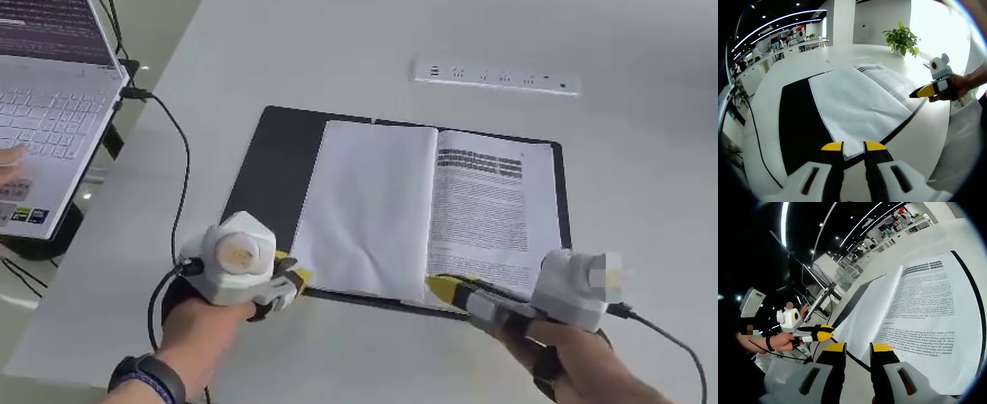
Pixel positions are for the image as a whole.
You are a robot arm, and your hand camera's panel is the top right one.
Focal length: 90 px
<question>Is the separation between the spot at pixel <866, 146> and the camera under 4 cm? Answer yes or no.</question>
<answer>no</answer>
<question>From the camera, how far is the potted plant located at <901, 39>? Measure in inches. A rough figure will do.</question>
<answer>23</answer>
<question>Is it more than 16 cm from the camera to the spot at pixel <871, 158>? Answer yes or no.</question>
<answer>no</answer>
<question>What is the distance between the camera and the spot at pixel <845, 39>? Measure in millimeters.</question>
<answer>2386</answer>
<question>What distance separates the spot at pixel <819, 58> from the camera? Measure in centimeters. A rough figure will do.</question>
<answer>50</answer>
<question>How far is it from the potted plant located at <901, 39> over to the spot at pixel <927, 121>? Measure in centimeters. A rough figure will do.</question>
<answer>78</answer>
